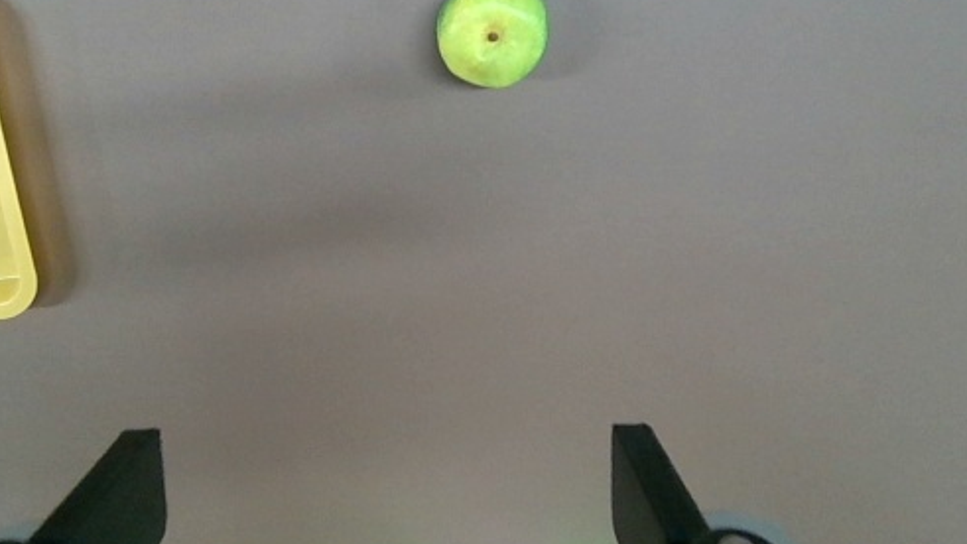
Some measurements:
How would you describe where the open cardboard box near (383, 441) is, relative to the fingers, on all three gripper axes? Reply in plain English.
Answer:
I can't tell, because I don't see any open cardboard box.
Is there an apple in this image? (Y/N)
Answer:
Y
